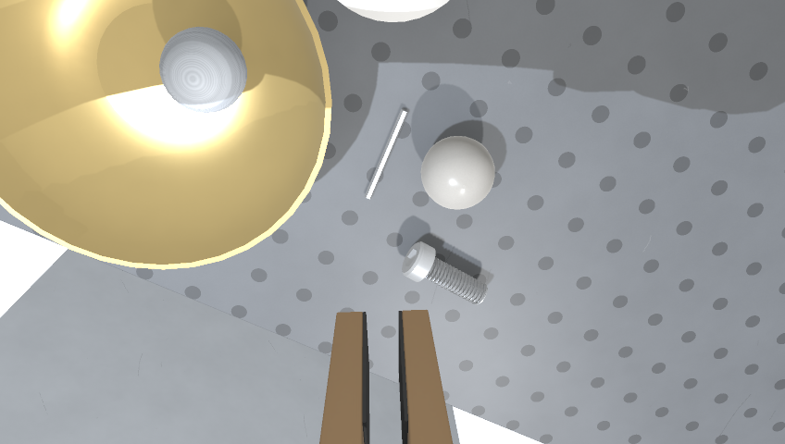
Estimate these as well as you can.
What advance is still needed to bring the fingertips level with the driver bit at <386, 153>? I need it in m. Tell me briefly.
Around 0.203 metres to go.
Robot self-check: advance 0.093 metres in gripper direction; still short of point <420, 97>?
Yes.
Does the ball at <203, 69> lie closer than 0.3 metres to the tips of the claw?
Yes.
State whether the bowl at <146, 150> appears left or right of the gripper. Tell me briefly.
Left, as far as I can tell.
